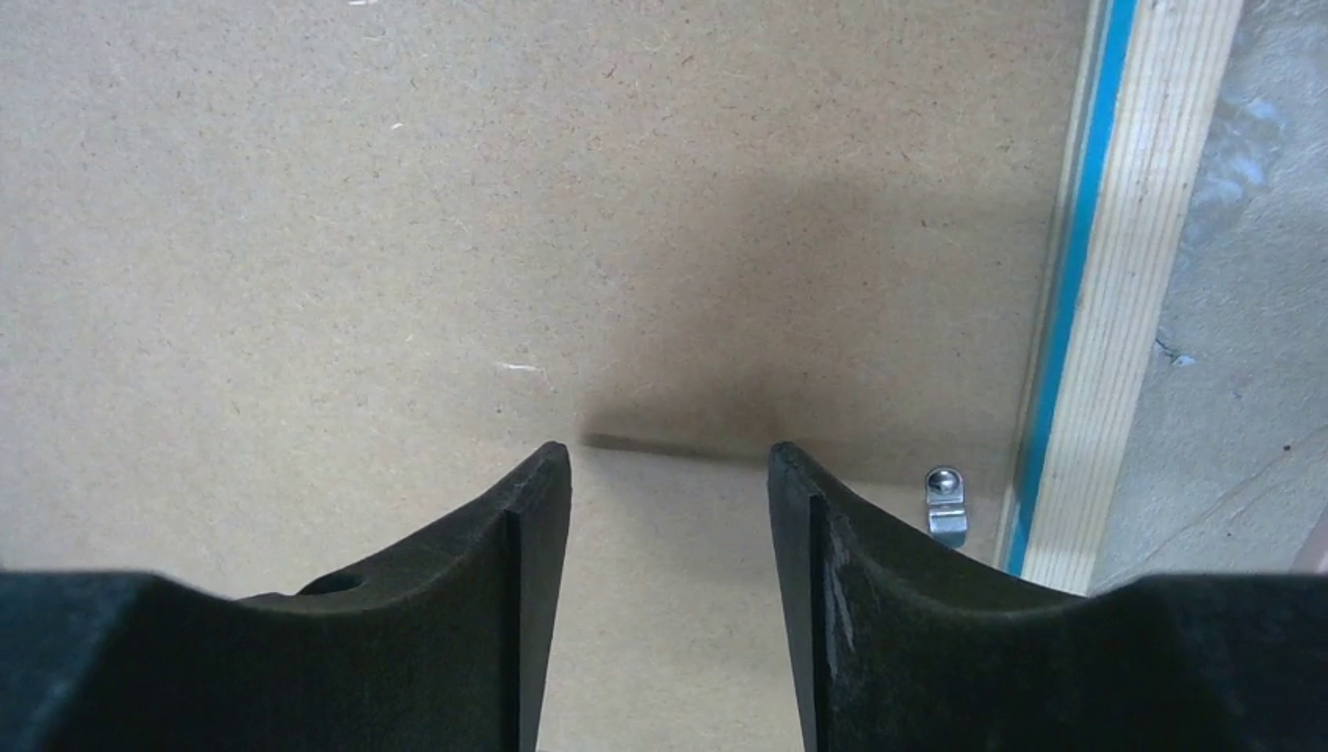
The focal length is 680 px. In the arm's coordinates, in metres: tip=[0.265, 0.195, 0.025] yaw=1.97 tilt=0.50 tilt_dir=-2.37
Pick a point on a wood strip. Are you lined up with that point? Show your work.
Wood strip: at (1183, 35)
Where the gripper would land: (679, 432)
Gap right in the picture ≈ 0.086 m
Gap up in the picture ≈ 0.083 m
Picture right, in the arm's axes = (cos(yaw), sin(yaw)) = (cos(1.97), sin(1.97)) = (-0.389, 0.921)
Picture up, in the arm's axes = (-sin(yaw), cos(yaw)) = (-0.921, -0.389)
Move = gap right * picture right + gap up * picture up = 0.086 * (-0.389, 0.921) + 0.083 * (-0.921, -0.389) = (-0.110, 0.047) m
New position = tip + move = (0.265, 0.195) + (-0.110, 0.047) = (0.155, 0.242) m
Distance to move = sqrt((-0.110)^2 + 0.047^2) = 0.120 m
Lined up (within 0.02 m)? 0.120 >= 0.02, so no
